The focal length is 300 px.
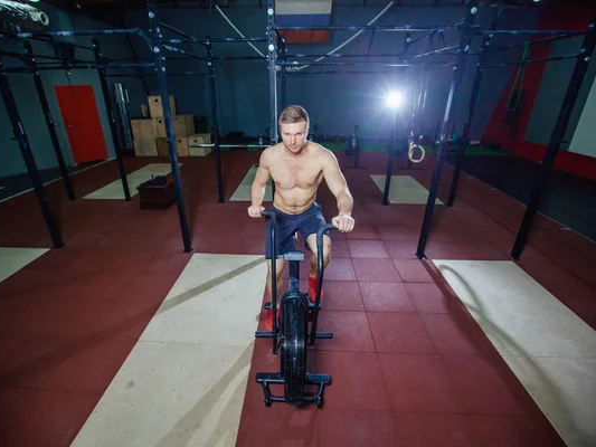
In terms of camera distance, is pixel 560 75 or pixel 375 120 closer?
pixel 560 75

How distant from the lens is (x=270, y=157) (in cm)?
244

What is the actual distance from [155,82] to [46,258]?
9657 millimetres

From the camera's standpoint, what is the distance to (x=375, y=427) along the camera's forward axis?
189 centimetres

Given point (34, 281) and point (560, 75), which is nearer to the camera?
point (34, 281)

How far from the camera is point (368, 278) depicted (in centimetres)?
339

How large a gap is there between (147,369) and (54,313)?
1312 millimetres

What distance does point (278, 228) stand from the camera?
252 cm

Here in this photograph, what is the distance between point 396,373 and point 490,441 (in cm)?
63

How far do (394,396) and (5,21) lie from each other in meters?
8.12

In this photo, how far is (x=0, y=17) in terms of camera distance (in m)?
4.84

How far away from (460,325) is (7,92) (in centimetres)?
526

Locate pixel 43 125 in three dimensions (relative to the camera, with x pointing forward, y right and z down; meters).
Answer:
(7.18, -6.40, -2.46)

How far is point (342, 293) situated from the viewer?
3.12m

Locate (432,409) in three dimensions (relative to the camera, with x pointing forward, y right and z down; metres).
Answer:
(2.02, 0.90, 1.25)

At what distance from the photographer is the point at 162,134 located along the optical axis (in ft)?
30.3

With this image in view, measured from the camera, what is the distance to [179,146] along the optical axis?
369 inches

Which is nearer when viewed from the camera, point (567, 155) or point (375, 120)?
point (567, 155)

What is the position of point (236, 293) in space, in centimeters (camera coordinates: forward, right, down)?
(306, -65, 73)

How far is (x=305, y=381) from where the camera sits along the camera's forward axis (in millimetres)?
2082

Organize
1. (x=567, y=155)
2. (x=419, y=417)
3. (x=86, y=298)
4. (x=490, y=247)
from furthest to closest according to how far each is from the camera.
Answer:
1. (x=567, y=155)
2. (x=490, y=247)
3. (x=86, y=298)
4. (x=419, y=417)

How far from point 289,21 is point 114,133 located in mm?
6800

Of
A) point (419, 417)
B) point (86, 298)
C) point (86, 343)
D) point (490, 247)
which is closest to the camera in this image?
point (419, 417)
